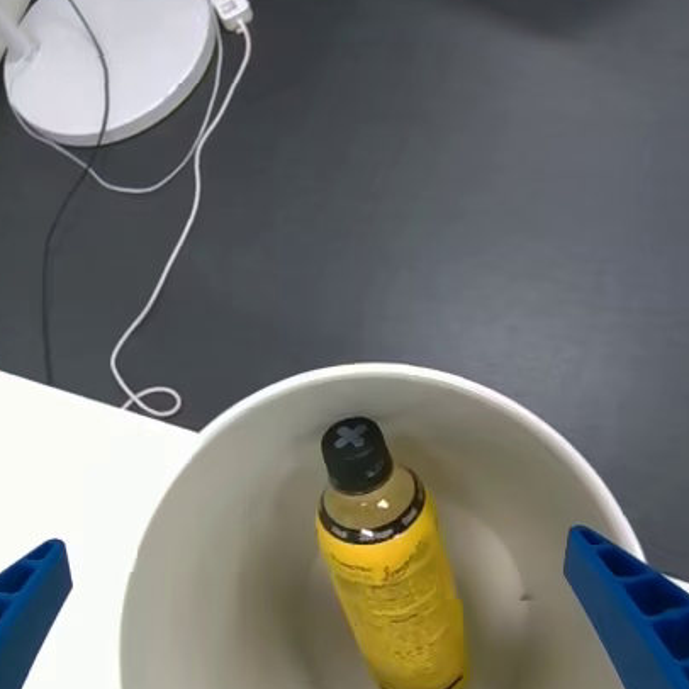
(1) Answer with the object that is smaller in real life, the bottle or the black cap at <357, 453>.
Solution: black cap
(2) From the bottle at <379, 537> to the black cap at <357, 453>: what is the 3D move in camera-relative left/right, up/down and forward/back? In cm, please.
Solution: left 1.1, up 4.0, back 0.8
